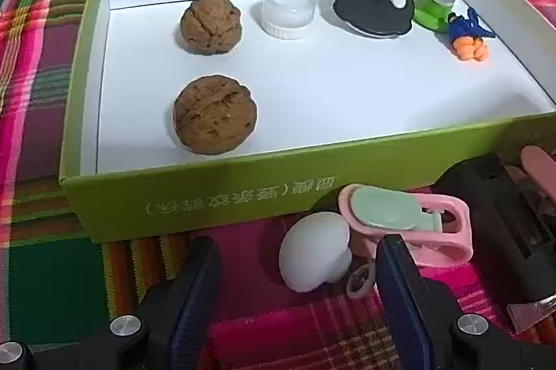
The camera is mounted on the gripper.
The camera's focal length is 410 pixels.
Facing the camera, which way do I nudge the black disc so it gets nearer the orange-and-blue toy, my right or left? -> left
In 'the orange-and-blue toy is ___ the camera than the pink clip', which phrase, closer to or farther from, would make the sentence wrong? -> closer to
Dragging the orange-and-blue toy to the left in the image: toward the centre or away from the centre? -> toward the centre
With one ping from a sonar on the camera, would it pick up the echo off the black disc before the one off the white knob? -> no
If the image were flipped top to bottom before planning, on which side, left or right, would the black disc appear? -> right
Towing the black disc and the pink clip away from the lens together, is the black disc the trailing one? -> no
